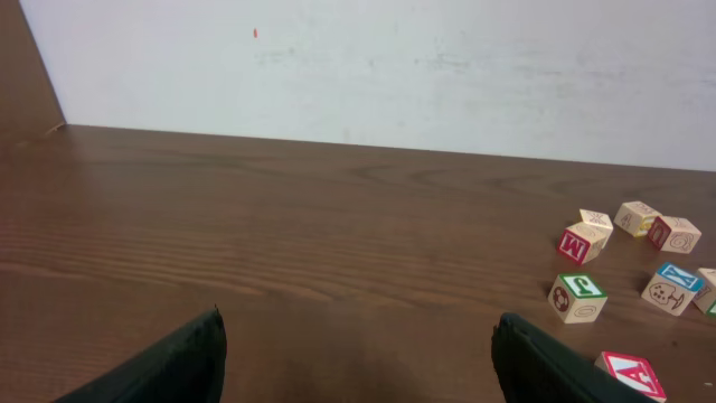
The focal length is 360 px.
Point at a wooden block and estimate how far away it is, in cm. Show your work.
Location: (577, 297)
Edges: (557, 278), (594, 318)
Size in the image = sqrt((594 - 557)^2 + (318 - 278)^2) = 54 px
True size ≈ 4.4 cm
Depth = focal length * true size / size in the image = 360 * 4.4 / 54 = 29.3 cm
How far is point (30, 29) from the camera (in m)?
0.550
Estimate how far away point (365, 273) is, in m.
0.349
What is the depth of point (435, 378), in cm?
26.0
